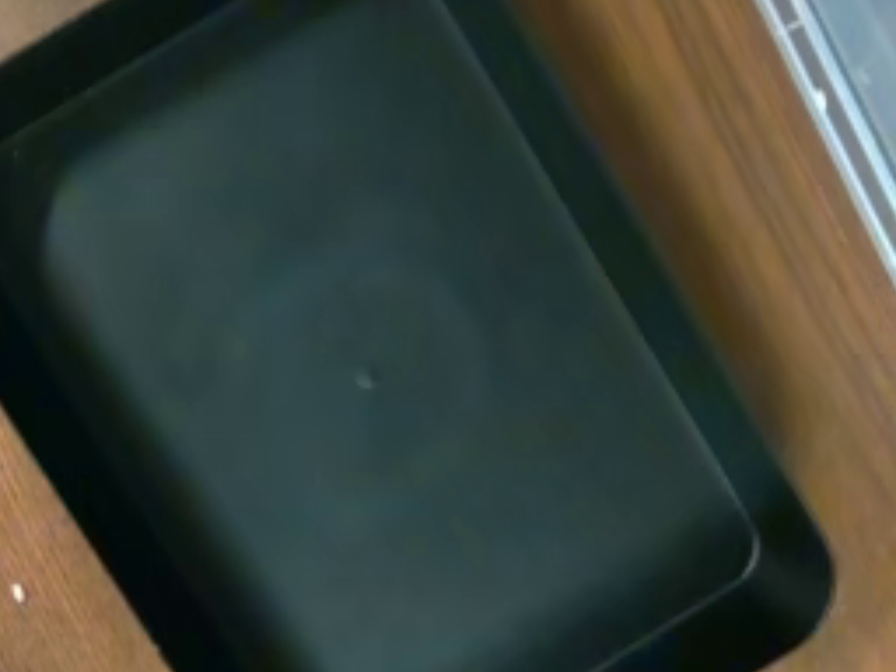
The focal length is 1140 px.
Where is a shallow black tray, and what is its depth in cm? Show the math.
Location: (260, 218)
Edges: (93, 541), (629, 216)
Size in the image = sqrt((629 - 93)^2 + (541 - 216)^2) = 627 px
Real size ≈ 19.6 cm
Depth = focal length * real size / size in the image = 1140 * 19.6 / 627 = 35.6 cm
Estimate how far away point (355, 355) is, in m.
0.370
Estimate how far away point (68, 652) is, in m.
0.371
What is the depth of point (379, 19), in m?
0.365
